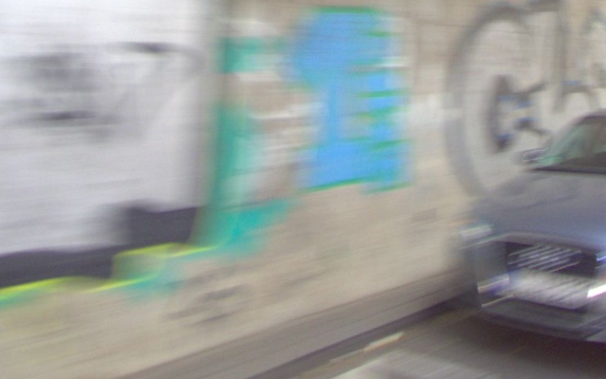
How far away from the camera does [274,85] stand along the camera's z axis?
4565 mm

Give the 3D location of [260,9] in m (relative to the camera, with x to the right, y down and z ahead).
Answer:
(-0.25, -1.01, 4.41)

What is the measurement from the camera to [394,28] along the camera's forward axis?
5424 millimetres

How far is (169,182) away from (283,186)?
2.94ft

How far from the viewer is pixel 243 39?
4.31 metres

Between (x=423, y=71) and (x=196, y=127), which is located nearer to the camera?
(x=196, y=127)

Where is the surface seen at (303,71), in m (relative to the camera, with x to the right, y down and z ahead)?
(0.00, -0.71, 4.73)

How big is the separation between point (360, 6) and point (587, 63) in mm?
3985

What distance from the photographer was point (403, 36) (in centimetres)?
547

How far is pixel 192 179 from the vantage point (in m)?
4.13

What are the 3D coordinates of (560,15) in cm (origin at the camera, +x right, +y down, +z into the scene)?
(258, -167, 741)

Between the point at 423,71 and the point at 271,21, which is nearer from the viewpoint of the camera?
the point at 271,21

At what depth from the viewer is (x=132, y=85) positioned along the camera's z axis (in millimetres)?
3828

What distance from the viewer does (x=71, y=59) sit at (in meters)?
3.53

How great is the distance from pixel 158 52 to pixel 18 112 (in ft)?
2.64

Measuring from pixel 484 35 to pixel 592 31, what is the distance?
239 cm

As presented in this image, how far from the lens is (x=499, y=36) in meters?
6.56

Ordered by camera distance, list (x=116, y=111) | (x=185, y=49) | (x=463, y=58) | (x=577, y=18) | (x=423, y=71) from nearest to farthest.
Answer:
1. (x=116, y=111)
2. (x=185, y=49)
3. (x=423, y=71)
4. (x=463, y=58)
5. (x=577, y=18)

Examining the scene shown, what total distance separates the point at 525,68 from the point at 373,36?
235 cm

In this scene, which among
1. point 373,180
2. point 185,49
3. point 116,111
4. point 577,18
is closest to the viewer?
point 116,111

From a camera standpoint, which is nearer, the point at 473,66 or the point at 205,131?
the point at 205,131

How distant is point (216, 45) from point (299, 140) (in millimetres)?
870

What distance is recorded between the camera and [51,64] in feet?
11.4
